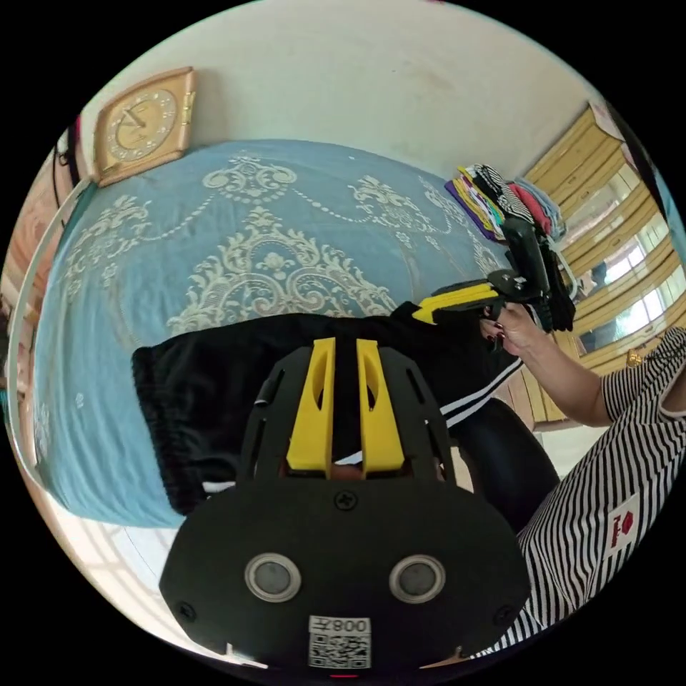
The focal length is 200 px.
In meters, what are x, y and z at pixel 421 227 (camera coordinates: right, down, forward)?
(0.193, -0.316, 0.443)

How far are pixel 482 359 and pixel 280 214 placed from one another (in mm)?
449

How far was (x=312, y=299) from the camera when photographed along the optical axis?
0.270 metres

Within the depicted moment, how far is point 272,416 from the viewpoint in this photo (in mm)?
75

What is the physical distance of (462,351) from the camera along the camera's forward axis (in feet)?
0.978

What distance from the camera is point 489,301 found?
19.5 cm

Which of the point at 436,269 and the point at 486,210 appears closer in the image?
the point at 436,269

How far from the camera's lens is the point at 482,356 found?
31.7 cm

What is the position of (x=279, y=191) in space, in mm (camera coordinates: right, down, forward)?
(-139, -322, 322)

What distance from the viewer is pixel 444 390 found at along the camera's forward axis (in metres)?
0.268

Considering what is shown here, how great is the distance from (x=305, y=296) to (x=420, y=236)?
345mm

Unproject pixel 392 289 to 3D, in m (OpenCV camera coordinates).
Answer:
(0.078, -0.103, 0.327)

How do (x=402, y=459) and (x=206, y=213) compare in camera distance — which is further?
(x=206, y=213)

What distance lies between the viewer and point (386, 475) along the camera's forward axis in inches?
2.39

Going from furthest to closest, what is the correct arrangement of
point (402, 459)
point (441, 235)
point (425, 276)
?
point (441, 235), point (425, 276), point (402, 459)

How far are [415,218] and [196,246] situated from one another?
0.508 meters

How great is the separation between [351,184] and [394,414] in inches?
21.84

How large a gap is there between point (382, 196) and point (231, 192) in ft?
1.210

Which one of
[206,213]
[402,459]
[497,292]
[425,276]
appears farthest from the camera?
[425,276]

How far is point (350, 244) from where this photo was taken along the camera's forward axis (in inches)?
13.02

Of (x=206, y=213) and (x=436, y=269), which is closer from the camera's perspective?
(x=206, y=213)

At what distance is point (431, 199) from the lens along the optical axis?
55.3cm

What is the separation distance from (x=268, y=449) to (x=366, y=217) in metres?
0.452
